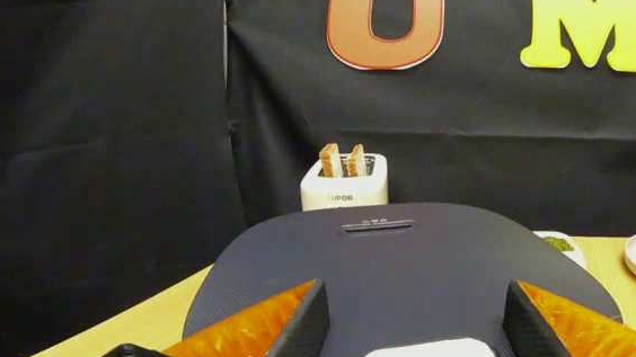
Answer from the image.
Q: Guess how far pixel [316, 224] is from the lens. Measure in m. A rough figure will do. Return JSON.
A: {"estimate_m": 0.26}
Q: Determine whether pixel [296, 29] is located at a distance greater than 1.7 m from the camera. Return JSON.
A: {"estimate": false}
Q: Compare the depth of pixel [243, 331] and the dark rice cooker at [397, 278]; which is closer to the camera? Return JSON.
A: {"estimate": "pixel [243, 331]"}
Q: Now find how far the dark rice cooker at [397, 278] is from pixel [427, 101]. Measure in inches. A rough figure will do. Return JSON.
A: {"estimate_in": 26}
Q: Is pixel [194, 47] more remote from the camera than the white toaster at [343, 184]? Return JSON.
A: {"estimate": true}
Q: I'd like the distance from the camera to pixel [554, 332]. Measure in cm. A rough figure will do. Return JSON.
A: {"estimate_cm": 9}
